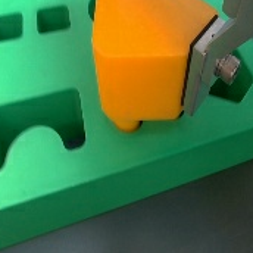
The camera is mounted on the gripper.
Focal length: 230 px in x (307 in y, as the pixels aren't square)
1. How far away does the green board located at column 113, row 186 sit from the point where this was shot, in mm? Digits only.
150
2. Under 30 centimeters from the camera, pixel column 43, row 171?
Yes
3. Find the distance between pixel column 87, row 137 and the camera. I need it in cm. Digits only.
14.8
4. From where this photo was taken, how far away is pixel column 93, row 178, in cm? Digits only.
13.7
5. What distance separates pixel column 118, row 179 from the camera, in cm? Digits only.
14.6
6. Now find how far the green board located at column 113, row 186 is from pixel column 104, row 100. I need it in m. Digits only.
0.049
